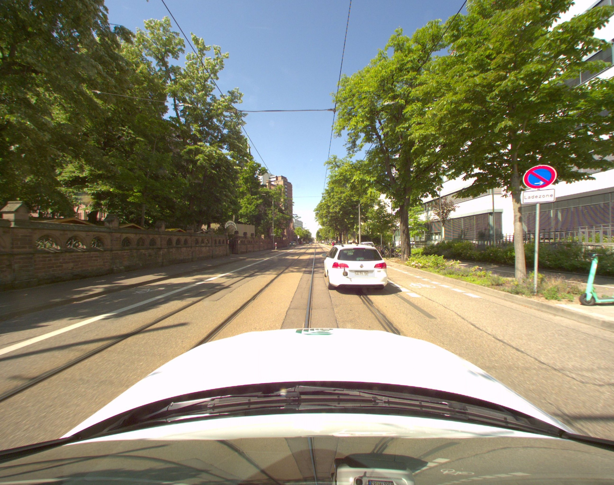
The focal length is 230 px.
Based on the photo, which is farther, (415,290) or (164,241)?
(164,241)

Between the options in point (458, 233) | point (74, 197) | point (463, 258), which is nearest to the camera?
point (463, 258)

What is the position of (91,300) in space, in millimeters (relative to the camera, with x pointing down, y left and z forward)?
(1768, 6590, 6879)

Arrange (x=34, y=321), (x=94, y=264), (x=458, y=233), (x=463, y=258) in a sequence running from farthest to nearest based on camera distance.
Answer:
(x=458, y=233) > (x=463, y=258) > (x=94, y=264) > (x=34, y=321)

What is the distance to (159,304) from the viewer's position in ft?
19.6

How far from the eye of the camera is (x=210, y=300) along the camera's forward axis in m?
6.31

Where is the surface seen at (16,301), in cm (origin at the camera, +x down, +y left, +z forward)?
(166, 826, 644)

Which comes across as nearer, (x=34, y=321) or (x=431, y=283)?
(x=34, y=321)

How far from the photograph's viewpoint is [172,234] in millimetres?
15803

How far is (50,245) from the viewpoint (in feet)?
28.2

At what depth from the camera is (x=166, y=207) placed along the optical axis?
2537 centimetres

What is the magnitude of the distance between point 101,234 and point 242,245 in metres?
20.0

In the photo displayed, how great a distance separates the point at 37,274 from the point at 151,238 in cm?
579

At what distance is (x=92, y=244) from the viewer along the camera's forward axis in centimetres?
1027

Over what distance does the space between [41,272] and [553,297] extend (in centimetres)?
1587

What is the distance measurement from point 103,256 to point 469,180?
16378 mm

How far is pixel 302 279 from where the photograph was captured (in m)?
9.32

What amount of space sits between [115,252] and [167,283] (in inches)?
157

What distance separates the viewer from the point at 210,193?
23426 mm

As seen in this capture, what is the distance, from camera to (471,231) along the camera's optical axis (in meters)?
24.6

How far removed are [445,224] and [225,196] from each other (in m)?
27.0

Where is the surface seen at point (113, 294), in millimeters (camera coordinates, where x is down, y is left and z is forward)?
(1814, 6823, 7914)

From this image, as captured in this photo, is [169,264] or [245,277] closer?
[245,277]
